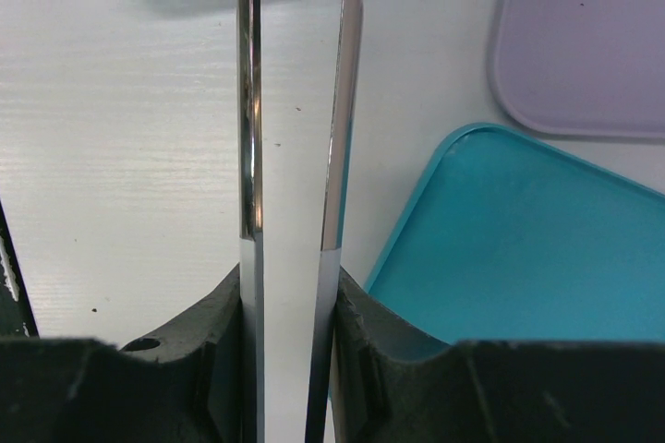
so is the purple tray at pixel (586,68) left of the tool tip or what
No.
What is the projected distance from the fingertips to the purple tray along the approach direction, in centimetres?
Roughly 8.8 cm.
